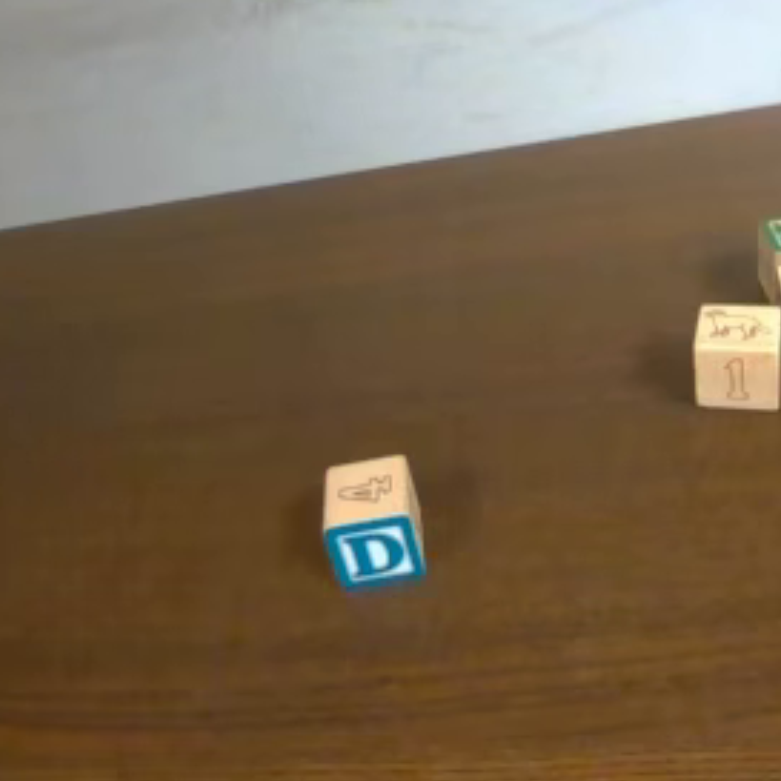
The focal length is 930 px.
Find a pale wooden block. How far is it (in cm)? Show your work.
Location: (739, 330)
Endpoints: (736, 307), (736, 407)
Apparent size = 407 - 307 = 100 px
Physical size ≈ 3.8 cm
Depth = focal length · physical size / apparent size = 930 · 3.8 / 100 = 35.3 cm
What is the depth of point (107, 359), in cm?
49.5
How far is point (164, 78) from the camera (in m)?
0.616
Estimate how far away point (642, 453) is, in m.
0.347
